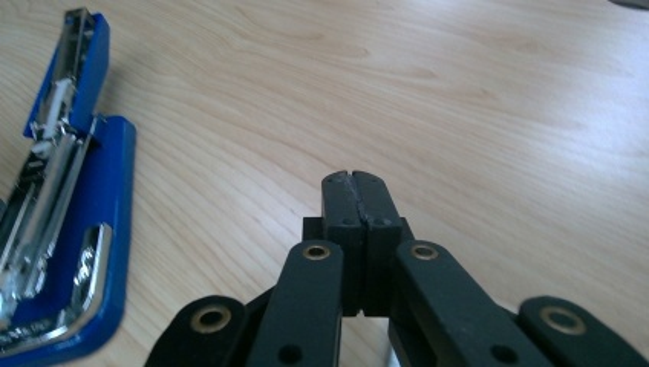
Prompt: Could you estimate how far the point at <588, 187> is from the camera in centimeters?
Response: 15.4 cm.

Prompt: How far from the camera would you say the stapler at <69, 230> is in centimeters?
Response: 14.9 cm.

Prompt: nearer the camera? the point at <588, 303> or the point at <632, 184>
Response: The point at <588, 303>.

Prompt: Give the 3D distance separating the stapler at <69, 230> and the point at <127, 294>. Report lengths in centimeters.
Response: 4.0 cm.

